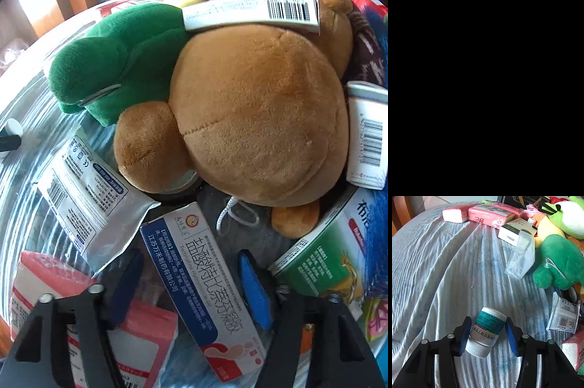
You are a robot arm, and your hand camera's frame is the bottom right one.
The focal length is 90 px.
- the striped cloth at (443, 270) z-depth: 13.7cm
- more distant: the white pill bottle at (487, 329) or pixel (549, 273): Pixel (549, 273)
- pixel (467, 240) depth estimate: 17.1cm
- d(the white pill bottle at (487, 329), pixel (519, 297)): 7.7cm
